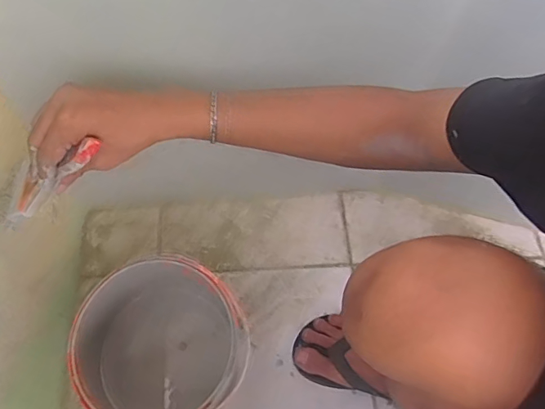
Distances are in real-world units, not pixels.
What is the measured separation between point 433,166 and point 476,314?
0.189m

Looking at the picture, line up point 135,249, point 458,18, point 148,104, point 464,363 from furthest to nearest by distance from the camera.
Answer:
point 135,249
point 458,18
point 148,104
point 464,363

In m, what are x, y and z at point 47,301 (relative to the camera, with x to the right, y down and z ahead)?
(-0.301, 0.129, 0.616)

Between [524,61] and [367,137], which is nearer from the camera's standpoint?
[367,137]

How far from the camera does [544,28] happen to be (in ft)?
1.528

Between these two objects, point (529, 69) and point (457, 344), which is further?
point (529, 69)

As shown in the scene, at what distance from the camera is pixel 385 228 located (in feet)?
2.527

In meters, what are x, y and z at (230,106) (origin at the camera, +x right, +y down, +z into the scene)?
(-0.038, -0.088, 0.414)

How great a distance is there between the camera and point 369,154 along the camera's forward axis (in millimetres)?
431

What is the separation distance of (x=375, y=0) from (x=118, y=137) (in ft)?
0.924

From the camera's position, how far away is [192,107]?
1.367ft

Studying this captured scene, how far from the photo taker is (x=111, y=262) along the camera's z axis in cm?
74.3

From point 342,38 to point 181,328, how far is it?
1.341ft

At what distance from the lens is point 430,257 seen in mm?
281

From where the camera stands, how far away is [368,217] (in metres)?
0.778

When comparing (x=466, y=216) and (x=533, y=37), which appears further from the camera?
(x=466, y=216)

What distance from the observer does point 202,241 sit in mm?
745

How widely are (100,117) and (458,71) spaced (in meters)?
0.383

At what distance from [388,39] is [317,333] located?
39.6cm

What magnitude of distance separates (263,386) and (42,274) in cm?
33.4

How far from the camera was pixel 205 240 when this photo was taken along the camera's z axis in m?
0.746

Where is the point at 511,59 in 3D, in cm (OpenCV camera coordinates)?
(24.5, -15.0, 49.4)

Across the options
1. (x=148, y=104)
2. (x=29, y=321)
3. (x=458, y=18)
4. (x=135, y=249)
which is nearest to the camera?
(x=148, y=104)
